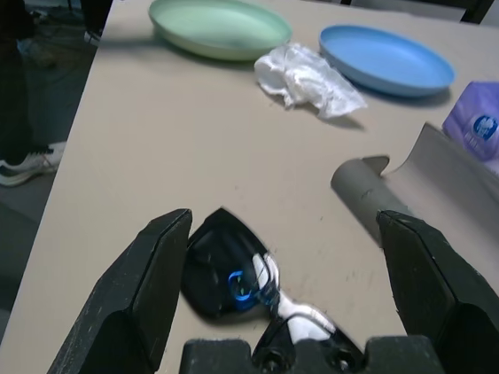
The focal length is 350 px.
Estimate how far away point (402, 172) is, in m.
0.306
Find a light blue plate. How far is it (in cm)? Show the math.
Pixel: (386, 62)
Opposite edges: (319, 40), (450, 83)
Size in the image = √((450 − 319)² + (83 − 40)²) = 138 px
Real size ≈ 18.1 cm
Depth = focal length × real size ÷ size in the image = 350 × 18.1 ÷ 138 = 45.9 cm
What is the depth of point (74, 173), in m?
0.237
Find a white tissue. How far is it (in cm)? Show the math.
Pixel: (293, 72)
Opposite edges: (267, 54), (344, 114)
Size in the image = √((344 − 267)² + (114 − 54)²) = 98 px
Real size ≈ 10.3 cm
Depth = focal length × real size ÷ size in the image = 350 × 10.3 ÷ 98 = 36.8 cm
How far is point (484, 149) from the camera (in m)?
0.331
